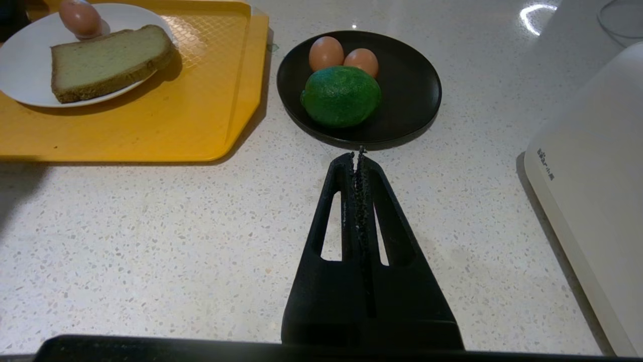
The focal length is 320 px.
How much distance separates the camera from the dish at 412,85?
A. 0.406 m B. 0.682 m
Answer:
A
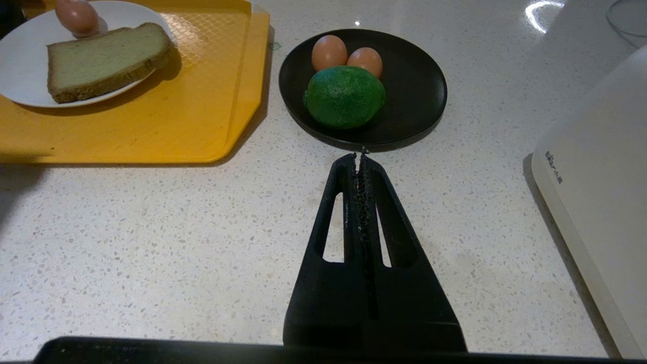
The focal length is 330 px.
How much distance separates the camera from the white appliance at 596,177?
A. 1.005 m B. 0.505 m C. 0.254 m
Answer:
C
